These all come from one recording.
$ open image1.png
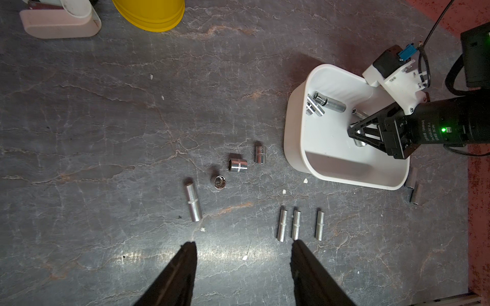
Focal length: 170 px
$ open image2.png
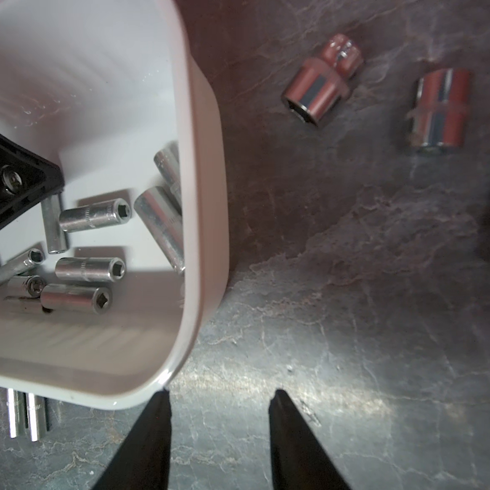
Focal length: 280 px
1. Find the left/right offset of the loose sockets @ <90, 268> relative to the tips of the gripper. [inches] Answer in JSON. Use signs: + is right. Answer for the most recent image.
{"right_in": -3.3}
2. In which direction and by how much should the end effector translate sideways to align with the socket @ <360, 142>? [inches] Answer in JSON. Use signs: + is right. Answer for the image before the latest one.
{"right_in": 9.5}
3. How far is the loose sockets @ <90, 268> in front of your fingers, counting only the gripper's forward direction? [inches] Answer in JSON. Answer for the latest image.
{"estimate_in": 3.8}
